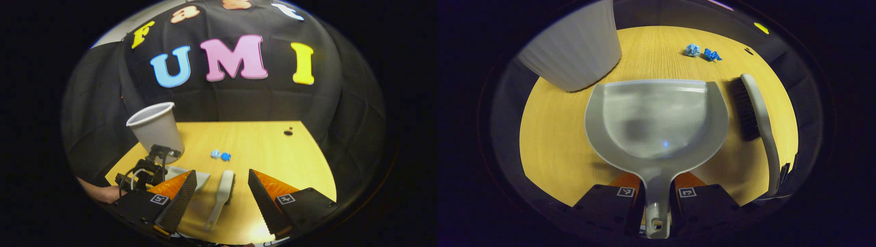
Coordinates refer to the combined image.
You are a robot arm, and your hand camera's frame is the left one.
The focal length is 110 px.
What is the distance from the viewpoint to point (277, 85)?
484 millimetres

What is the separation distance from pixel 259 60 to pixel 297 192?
58.3cm

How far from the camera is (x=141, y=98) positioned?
2.360 ft

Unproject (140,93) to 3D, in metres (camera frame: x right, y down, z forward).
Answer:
(-0.661, -0.305, 0.696)

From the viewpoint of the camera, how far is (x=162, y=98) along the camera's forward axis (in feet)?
2.256

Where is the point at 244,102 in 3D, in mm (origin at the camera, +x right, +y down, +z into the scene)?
(139, -154, 591)

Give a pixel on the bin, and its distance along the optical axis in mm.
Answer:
[155,128], 333 mm

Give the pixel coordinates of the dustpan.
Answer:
[202, 178]

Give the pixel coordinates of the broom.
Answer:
(222,192)

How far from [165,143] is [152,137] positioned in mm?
62

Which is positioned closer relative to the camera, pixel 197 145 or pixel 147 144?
pixel 147 144

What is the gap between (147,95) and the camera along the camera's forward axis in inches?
27.33

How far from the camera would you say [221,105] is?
636 mm

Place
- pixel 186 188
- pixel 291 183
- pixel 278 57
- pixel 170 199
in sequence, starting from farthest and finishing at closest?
pixel 278 57, pixel 291 183, pixel 186 188, pixel 170 199

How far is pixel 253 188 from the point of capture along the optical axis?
4.35 inches

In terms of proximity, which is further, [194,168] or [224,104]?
[224,104]

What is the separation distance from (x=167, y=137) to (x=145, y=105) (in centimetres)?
62.4

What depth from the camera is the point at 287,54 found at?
357 millimetres

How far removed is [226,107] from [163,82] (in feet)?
1.536

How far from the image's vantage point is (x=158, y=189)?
80 millimetres
